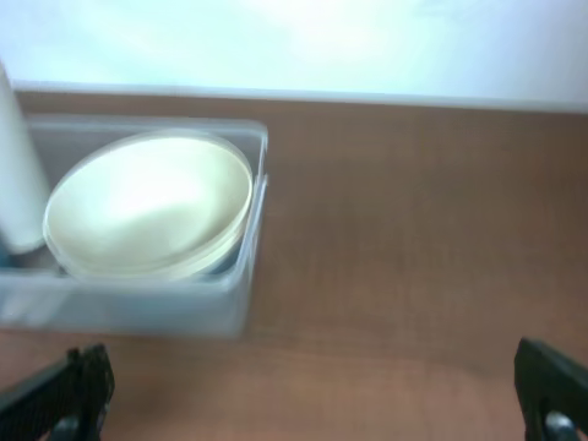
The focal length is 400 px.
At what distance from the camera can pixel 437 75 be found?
581mm

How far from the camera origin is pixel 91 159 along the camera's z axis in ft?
1.204

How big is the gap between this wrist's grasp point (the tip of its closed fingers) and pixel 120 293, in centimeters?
22.5

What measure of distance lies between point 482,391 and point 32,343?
1.226 feet

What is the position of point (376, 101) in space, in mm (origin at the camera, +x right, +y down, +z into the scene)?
(127, -183, 606)

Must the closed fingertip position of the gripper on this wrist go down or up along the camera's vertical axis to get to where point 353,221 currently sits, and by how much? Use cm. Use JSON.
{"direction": "up", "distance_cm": 3.4}

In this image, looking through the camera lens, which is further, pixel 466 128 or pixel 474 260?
pixel 466 128

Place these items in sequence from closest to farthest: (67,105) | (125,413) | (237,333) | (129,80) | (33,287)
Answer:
(33,287) → (125,413) → (237,333) → (67,105) → (129,80)

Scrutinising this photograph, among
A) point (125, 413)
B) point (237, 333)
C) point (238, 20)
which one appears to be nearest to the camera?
point (125, 413)

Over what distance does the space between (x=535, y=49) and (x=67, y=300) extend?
63.3cm

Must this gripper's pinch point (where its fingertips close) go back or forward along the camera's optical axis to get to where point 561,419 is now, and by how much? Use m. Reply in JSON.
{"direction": "back", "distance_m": 0.017}

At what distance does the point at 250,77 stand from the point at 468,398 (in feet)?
1.693

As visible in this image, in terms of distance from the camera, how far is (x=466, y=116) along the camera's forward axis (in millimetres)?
576

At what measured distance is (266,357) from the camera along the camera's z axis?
1.085 ft

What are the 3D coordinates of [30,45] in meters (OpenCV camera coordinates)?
(-0.403, -0.267, 0.609)

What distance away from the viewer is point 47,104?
59.8 centimetres

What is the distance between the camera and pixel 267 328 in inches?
13.70

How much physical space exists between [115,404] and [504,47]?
622 mm

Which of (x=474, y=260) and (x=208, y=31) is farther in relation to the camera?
(x=208, y=31)

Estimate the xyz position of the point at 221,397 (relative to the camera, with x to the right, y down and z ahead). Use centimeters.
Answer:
(-5.6, 13.7, 30.9)

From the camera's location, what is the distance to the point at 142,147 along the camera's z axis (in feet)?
1.279

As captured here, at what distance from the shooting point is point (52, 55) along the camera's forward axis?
61.8 centimetres

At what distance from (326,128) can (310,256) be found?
0.745ft

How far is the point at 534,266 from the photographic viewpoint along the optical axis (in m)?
0.392

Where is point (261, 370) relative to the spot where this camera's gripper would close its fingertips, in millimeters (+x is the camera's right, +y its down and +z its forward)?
(-28, 87, 229)

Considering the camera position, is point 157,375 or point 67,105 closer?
point 157,375

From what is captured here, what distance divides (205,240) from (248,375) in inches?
5.17
